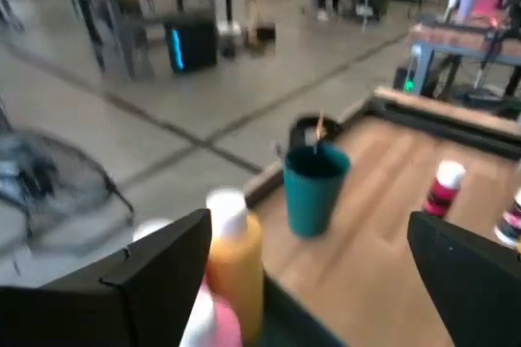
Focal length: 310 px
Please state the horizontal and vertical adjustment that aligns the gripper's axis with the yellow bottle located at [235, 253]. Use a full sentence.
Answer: The sideways and vertical offset from the gripper's axis to the yellow bottle located at [235, 253] is 4.4 centimetres left and 7.1 centimetres down.
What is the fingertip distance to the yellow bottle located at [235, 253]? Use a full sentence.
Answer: From the fingertips, the distance to the yellow bottle located at [235, 253] comes to 12.4 centimetres.
